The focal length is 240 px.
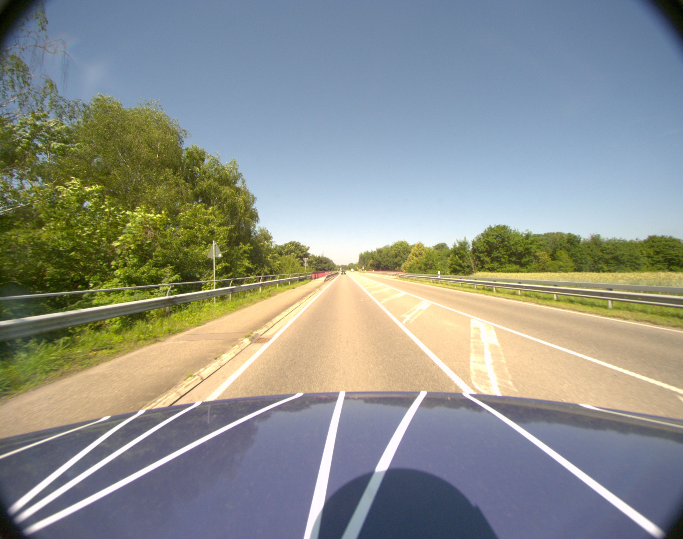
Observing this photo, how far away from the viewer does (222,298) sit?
12.1 metres

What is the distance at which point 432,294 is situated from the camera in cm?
1468

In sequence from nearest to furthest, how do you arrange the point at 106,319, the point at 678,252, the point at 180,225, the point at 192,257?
the point at 106,319 < the point at 192,257 < the point at 180,225 < the point at 678,252

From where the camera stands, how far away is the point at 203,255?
11.1m

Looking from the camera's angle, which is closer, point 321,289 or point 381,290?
point 381,290

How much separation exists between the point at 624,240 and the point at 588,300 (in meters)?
70.0

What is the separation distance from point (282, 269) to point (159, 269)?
17.3m

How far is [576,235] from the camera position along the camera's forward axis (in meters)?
48.0

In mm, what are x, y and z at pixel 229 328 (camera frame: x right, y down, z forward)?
(-3233, 1612, 6829)

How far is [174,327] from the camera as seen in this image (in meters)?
6.51

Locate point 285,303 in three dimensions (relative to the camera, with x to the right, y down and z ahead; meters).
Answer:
(-2.82, 1.52, 11.75)

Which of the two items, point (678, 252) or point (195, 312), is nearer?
point (195, 312)

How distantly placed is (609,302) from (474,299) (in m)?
4.86

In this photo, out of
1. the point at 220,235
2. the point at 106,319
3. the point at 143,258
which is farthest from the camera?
the point at 220,235

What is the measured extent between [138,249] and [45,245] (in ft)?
7.54

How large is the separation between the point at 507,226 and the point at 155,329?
5128cm

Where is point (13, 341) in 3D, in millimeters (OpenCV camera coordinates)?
(-5264, 1112, 3830)

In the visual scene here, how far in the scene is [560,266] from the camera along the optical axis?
156 ft

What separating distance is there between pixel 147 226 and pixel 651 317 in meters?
15.9

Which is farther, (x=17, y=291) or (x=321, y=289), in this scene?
(x=321, y=289)

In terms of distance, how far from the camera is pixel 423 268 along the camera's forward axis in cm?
4032

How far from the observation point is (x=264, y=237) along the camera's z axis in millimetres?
25115

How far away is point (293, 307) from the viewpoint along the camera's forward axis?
1046 cm
